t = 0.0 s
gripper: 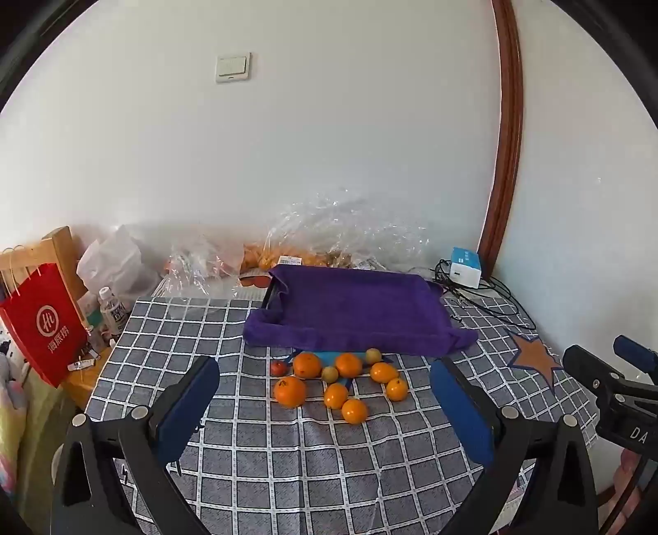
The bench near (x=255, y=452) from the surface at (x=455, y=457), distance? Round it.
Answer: Around 10 in.
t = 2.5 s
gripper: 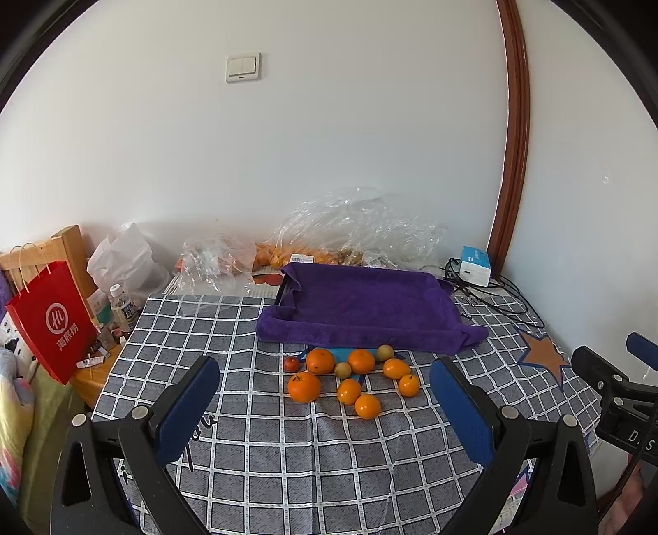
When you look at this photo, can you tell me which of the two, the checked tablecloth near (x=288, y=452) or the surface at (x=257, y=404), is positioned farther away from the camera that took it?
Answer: That's the surface at (x=257, y=404).
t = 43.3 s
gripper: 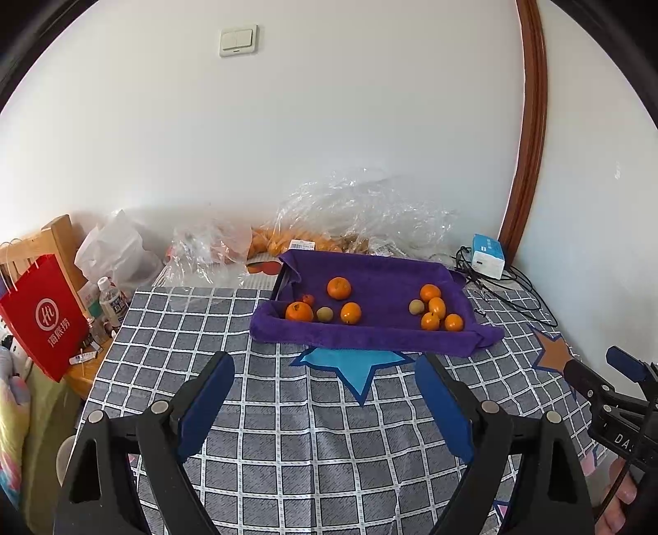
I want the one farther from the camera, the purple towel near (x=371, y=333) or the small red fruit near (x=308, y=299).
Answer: The small red fruit is farther.
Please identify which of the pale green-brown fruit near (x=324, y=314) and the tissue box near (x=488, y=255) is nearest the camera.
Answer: I'd say the pale green-brown fruit.
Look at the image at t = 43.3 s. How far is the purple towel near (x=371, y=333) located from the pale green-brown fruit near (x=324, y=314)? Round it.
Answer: It comes to 3 in.
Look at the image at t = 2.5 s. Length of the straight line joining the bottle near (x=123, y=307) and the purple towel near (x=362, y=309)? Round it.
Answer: Around 21 in, point to point.
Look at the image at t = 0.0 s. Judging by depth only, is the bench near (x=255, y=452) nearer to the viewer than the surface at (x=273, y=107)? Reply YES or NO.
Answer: YES
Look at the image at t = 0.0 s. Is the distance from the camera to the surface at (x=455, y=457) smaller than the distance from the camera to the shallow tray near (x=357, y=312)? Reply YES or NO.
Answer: YES
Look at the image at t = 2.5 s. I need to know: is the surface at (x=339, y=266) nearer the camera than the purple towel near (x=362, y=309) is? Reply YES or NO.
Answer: NO
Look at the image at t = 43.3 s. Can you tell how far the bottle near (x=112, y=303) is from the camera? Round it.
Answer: 16 in.
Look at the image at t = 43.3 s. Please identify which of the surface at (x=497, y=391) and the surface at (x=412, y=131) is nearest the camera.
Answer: The surface at (x=497, y=391) is closest.
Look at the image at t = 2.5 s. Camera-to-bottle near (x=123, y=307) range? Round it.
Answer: It's roughly 18 in from the lens.
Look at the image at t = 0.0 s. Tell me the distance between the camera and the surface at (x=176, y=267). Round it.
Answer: Looks like 19 in.
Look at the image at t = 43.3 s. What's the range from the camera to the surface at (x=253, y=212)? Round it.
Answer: The camera is 23 in from the surface at (x=253, y=212).
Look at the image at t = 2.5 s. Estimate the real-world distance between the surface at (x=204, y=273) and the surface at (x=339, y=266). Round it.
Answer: Straight line: 12 in.
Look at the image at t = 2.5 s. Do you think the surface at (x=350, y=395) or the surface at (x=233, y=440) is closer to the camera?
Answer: It looks like the surface at (x=233, y=440) is nearer.
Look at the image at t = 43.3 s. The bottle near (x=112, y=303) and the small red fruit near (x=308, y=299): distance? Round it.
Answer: Roughly 17 in.
